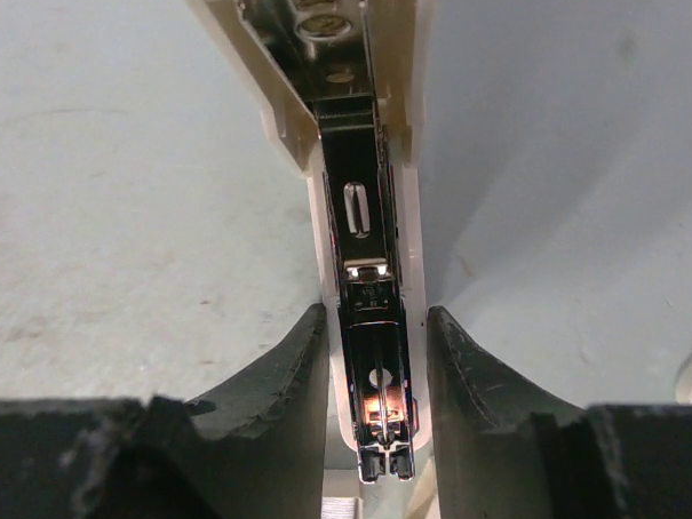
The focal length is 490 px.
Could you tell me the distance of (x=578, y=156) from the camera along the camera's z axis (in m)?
0.141

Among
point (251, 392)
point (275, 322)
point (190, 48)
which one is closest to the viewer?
point (251, 392)

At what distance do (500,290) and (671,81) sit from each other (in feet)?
0.259

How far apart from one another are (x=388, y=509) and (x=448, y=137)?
13.0 centimetres

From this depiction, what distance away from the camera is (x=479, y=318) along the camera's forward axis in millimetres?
155

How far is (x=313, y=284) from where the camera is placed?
0.150 m

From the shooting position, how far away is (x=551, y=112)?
0.137 m

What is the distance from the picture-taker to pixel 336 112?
99mm

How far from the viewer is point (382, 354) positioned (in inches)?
4.94

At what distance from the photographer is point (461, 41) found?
0.131m

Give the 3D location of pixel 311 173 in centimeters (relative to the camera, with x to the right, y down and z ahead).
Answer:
(-0.9, -2.3, 13.0)

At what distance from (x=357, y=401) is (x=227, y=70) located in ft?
0.307

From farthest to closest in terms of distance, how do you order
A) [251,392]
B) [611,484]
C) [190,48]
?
1. [190,48]
2. [251,392]
3. [611,484]

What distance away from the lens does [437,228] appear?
14.6 cm

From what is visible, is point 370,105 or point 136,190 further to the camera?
point 136,190

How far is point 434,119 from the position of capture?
0.137m

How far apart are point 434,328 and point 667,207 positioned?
0.089 m

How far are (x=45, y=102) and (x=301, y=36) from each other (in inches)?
3.45

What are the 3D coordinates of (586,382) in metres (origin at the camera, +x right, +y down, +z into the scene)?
(0.083, 0.042, 0.164)

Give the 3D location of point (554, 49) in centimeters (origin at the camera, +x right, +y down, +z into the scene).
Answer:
(5.8, -5.9, 13.3)

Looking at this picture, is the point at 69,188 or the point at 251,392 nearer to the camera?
the point at 251,392

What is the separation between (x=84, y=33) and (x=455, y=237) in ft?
0.371

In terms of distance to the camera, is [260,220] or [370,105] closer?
[370,105]
